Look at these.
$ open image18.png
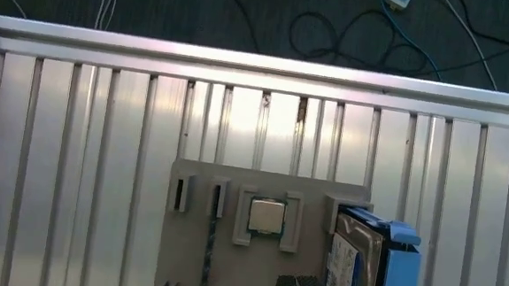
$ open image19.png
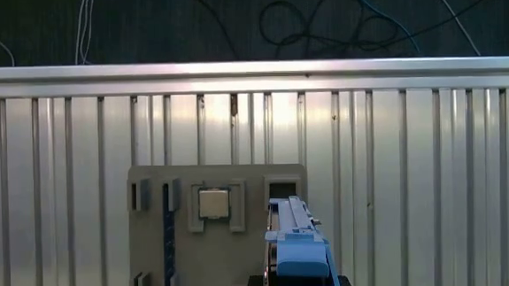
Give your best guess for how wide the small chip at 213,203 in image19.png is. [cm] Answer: 3.3 centimeters
